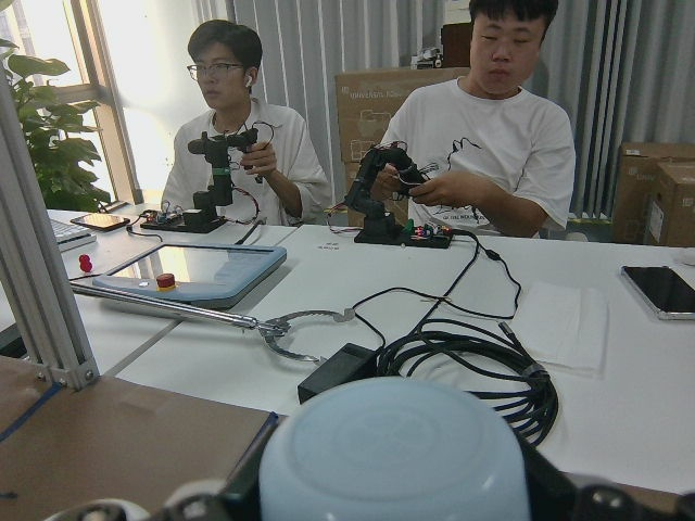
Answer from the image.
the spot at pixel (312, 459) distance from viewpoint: 0.1 m
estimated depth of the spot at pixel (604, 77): 2.8 m
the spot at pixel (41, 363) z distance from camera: 0.5 m
